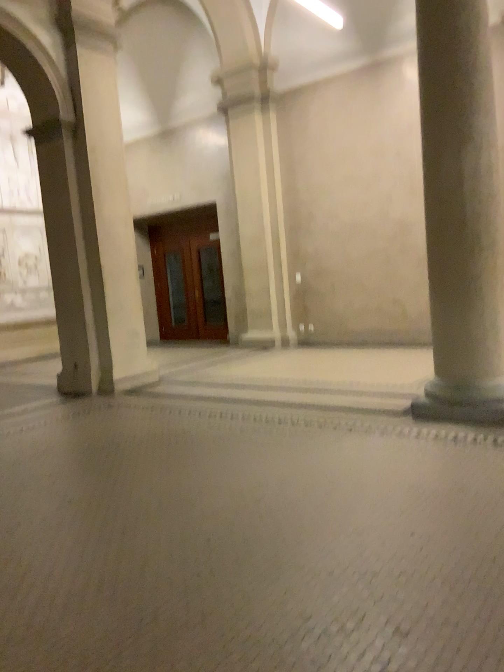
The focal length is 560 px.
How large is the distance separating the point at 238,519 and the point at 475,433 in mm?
1891

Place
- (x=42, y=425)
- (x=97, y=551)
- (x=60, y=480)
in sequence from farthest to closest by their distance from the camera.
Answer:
(x=42, y=425) > (x=60, y=480) > (x=97, y=551)

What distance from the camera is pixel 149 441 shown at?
4180 millimetres

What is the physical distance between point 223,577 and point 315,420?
7.80 feet

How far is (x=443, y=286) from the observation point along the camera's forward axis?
4.17 metres

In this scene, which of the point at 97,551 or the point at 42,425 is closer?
the point at 97,551

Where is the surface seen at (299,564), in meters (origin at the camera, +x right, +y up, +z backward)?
(0.19, -0.93, -2.22)

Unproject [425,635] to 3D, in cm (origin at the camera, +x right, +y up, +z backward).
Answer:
(54, -94, -172)

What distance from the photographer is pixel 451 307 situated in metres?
4.16

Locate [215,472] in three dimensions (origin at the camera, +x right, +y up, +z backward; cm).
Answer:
(-21, -87, -337)

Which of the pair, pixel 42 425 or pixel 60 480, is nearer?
pixel 60 480

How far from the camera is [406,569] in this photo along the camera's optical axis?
211cm

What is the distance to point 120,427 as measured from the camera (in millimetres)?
4641

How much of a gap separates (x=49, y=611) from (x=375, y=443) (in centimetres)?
230

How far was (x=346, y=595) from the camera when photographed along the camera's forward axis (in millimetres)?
1968

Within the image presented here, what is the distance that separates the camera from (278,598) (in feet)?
6.50

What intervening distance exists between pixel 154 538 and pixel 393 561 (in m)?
1.06

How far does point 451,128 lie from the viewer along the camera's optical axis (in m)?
4.03

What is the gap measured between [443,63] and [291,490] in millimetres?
3172

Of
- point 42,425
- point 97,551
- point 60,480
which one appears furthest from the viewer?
point 42,425

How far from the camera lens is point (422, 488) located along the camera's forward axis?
2871 millimetres

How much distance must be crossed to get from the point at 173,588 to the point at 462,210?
324 cm
